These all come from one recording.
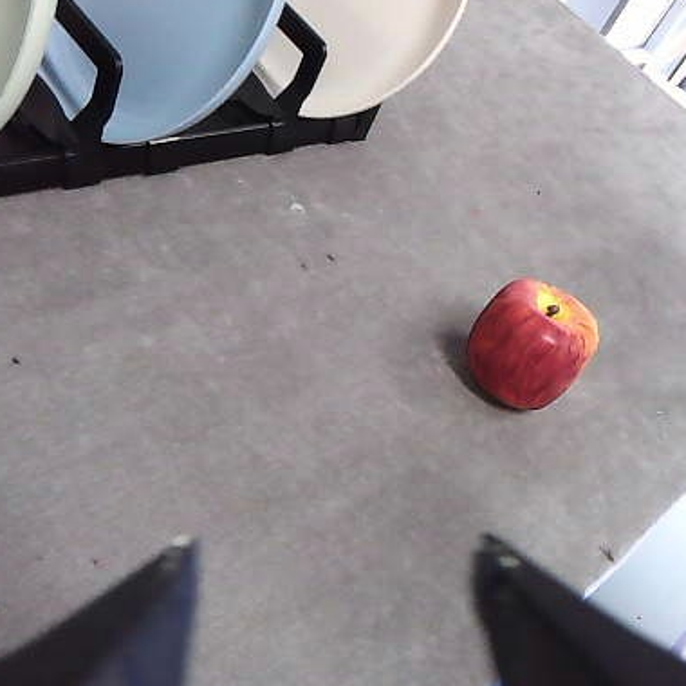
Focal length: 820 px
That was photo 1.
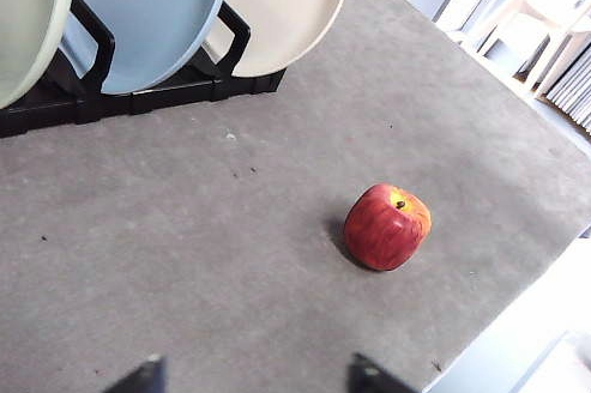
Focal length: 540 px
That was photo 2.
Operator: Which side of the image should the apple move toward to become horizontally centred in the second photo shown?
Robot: Left
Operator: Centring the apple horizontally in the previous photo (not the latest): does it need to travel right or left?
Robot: Left
